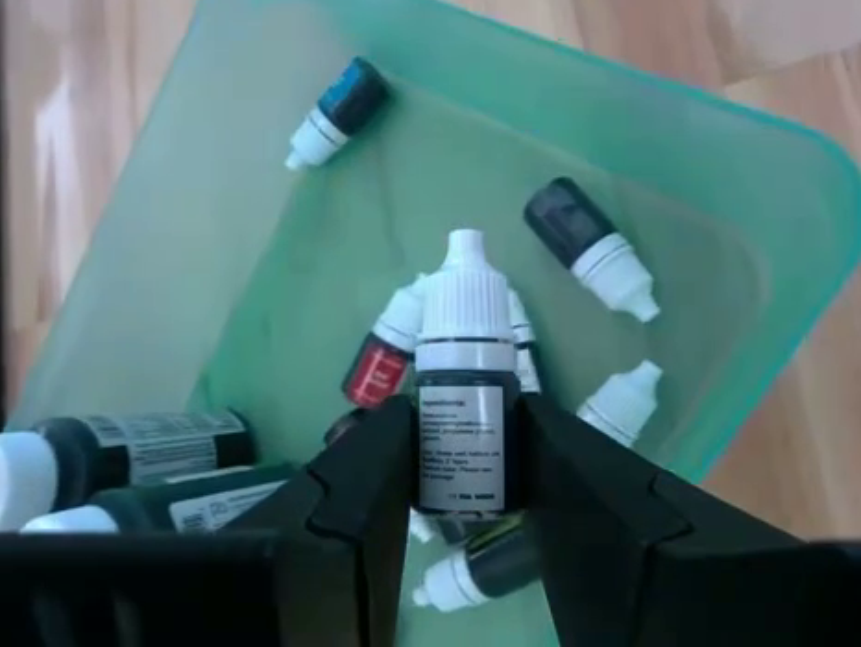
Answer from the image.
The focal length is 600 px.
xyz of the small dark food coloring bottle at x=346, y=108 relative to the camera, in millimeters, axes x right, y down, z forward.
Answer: -24, -76, 216
